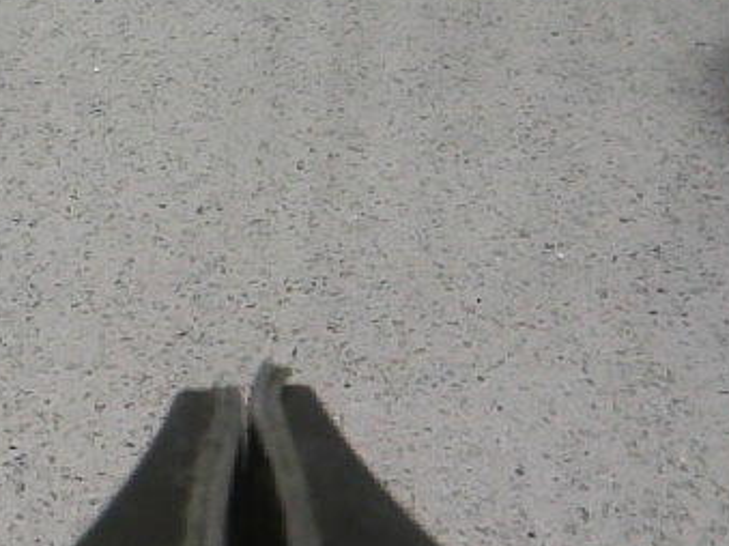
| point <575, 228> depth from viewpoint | 383 mm |
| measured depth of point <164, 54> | 439 mm |
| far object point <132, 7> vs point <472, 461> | Point <132, 7> |
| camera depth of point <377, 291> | 354 mm |
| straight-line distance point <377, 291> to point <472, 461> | 69 mm |
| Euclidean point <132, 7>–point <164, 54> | 42 mm |
